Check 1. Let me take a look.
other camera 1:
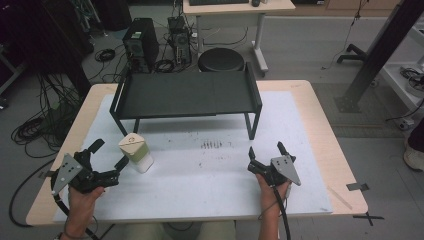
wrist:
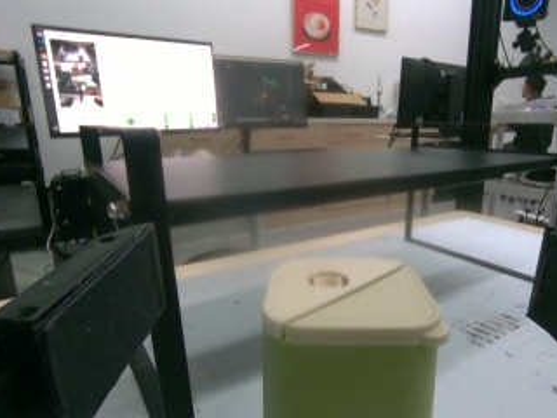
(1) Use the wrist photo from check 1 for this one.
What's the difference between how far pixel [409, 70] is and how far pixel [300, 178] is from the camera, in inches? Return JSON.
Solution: {"answer_in": 65.4}
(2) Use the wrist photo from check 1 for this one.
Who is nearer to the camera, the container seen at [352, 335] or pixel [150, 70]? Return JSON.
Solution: {"answer": "container seen at [352, 335]"}
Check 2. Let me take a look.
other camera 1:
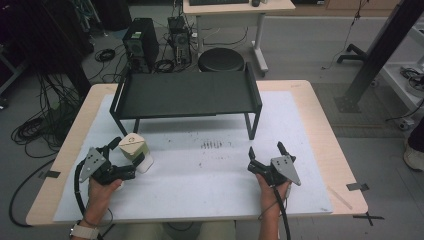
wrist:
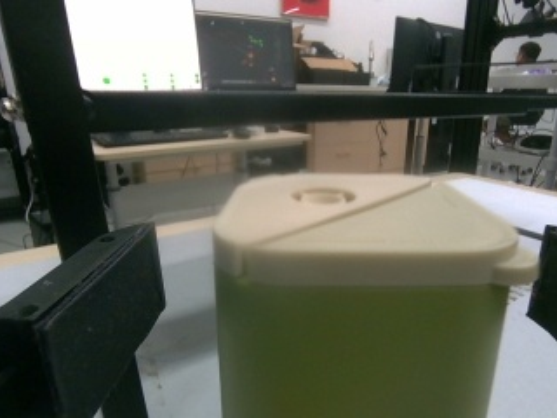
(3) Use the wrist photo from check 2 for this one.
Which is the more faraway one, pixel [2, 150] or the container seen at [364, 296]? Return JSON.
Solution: {"answer": "pixel [2, 150]"}
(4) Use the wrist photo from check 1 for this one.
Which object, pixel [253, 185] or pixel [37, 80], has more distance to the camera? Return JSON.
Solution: {"answer": "pixel [37, 80]"}
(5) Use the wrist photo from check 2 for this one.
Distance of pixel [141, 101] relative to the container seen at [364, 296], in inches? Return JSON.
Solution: {"answer_in": 4.0}
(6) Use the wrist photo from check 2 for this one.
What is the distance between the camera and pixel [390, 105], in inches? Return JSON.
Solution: {"answer_in": 7.7}
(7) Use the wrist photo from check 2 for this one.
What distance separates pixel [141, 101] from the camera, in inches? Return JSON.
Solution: {"answer_in": 5.1}
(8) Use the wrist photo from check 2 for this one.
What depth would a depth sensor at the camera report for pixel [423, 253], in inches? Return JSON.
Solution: {"answer_in": 2.4}
